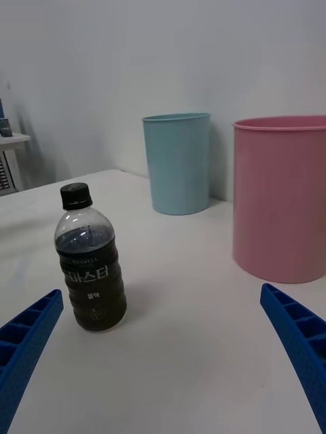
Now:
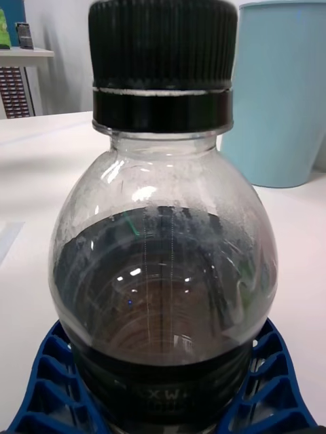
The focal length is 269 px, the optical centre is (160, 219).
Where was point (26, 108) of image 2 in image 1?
[6, 182]
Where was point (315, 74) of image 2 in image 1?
[185, 149]
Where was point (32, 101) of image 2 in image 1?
[11, 174]
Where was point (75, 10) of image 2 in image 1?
[43, 105]
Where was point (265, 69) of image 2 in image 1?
[159, 149]
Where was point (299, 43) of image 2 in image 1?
[171, 136]
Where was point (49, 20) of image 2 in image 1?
[23, 112]
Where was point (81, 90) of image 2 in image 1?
[55, 162]
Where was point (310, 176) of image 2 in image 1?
[210, 203]
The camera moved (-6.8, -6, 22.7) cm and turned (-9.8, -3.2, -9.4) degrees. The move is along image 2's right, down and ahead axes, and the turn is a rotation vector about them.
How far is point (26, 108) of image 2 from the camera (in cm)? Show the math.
In image 1: (6, 182)
Lens distortion: small
Without the rotation = (6, 182) rotated by (9.8, 3.2, 9.4) degrees = (31, 111)
Disparity in x = 31 - 26 = 5 px, too small to triangulate
Depth ~ 244.0 cm
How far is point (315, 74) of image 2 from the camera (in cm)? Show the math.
In image 1: (185, 149)
Lens distortion: small
Without the rotation = (185, 149) rotated by (9.8, 3.2, 9.4) degrees = (218, 103)
Disparity in x = 218 - 315 = -97 px
Pixels from centre = 218 - 160 = 58 px
Depth = (focal length * move right - pixels from centre * move ahead) / disparity = (269 * (-6.8) - 58 * 22.7) / (-97) = (-1829.2 - 1316.6) / (-97) = -3145.8 / (-97) = 32.4 cm
